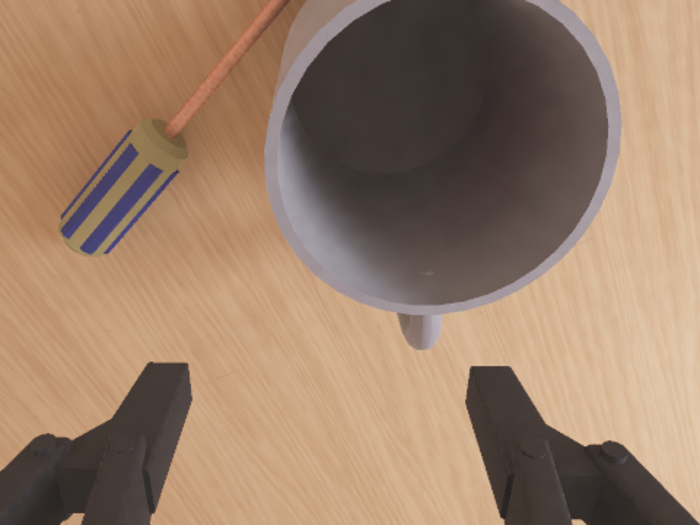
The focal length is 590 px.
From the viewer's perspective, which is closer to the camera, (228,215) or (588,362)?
(228,215)

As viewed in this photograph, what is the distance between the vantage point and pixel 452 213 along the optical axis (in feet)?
0.662

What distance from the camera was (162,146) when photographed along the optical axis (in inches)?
8.58

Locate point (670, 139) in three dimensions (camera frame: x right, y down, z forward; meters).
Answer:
(0.133, -0.051, 0.253)

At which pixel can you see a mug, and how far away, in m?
(438, 149), 0.244 m

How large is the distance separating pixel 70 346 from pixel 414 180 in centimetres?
18.3

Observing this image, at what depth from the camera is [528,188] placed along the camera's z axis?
0.178 meters

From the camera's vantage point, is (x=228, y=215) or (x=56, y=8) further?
(x=228, y=215)

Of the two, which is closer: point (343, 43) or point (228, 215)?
point (343, 43)

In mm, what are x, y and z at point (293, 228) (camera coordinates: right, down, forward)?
(-14, -8, 146)

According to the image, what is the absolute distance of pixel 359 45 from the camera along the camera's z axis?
22.3 centimetres

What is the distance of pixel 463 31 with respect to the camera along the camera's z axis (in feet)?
0.731

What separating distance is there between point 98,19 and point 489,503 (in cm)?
32.3

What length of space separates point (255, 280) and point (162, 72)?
3.87 inches

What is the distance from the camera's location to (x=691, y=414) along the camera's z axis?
1.081 ft

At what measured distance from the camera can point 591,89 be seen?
14.1cm

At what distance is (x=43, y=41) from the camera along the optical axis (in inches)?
8.57

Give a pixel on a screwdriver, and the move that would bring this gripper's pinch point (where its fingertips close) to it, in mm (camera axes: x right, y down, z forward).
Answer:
[146, 161], offset (-71, -67, 78)

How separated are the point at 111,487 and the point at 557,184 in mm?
131
